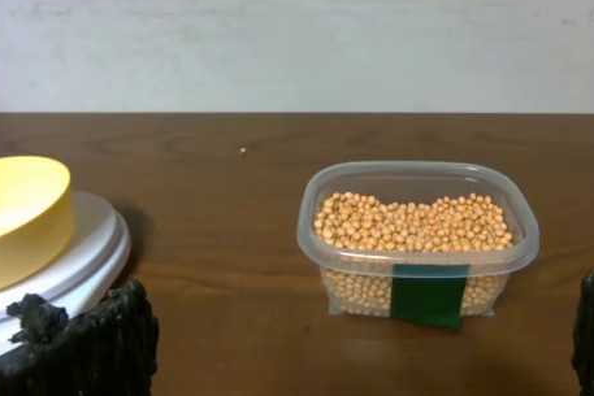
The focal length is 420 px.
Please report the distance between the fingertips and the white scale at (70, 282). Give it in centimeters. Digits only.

27

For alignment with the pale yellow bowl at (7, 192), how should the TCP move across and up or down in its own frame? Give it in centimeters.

27 left; 8 down

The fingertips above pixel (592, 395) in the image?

yes

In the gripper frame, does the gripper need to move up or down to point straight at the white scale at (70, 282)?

down

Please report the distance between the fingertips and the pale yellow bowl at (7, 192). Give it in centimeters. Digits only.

35

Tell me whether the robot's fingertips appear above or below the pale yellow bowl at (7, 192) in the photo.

below

